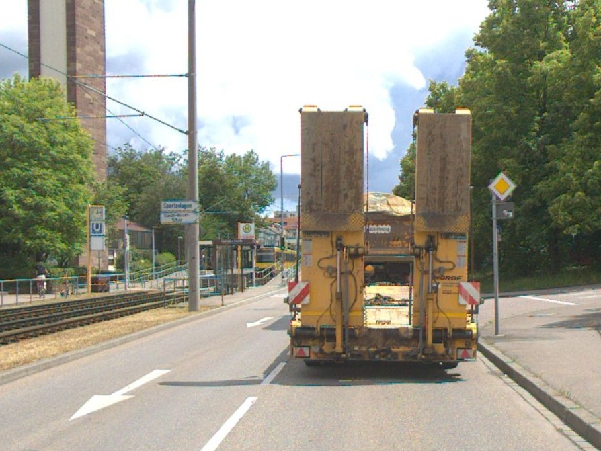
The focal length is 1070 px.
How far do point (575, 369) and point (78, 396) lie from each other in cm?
633

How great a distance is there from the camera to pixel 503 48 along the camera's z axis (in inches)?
2034

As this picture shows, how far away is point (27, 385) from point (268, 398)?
3315 mm

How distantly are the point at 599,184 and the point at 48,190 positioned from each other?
29086 millimetres

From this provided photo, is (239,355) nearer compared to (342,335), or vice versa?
(342,335)

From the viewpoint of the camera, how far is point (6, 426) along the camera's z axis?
10.3 metres

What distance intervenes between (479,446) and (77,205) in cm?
5139

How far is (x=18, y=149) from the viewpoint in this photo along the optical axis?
60.0 m

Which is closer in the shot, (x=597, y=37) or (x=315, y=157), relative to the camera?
(x=315, y=157)

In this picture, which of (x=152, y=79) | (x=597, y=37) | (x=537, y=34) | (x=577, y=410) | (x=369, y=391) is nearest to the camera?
(x=577, y=410)

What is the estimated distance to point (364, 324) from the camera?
13884mm

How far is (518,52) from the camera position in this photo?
49869mm

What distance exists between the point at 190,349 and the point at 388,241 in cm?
717

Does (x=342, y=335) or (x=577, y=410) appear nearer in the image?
(x=577, y=410)

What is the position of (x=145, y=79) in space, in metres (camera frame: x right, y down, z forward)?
(-4.81, -4.32, 33.76)

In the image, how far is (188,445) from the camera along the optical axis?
9.13 m

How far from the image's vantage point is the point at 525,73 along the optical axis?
5058cm

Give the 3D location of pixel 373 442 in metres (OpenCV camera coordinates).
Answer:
(0.63, 1.80, 9.22)

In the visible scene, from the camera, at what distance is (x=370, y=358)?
14062 mm

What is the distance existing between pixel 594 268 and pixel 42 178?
2927 centimetres

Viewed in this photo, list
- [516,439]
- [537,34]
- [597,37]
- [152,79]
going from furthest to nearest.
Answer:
1. [537,34]
2. [597,37]
3. [152,79]
4. [516,439]

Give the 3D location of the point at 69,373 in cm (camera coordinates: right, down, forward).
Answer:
(-320, 197, 1504)

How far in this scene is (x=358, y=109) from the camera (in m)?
13.7
